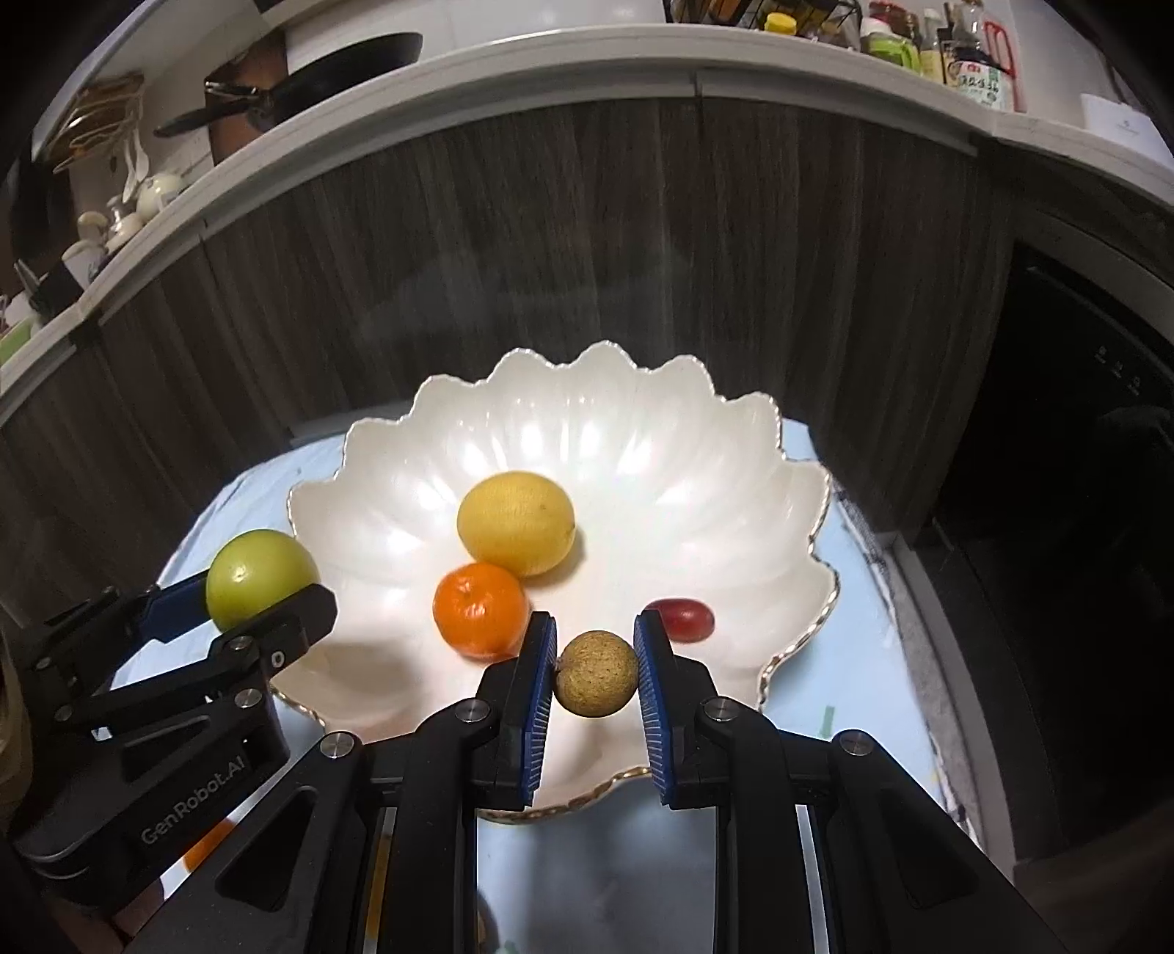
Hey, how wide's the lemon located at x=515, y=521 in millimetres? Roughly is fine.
60 mm.
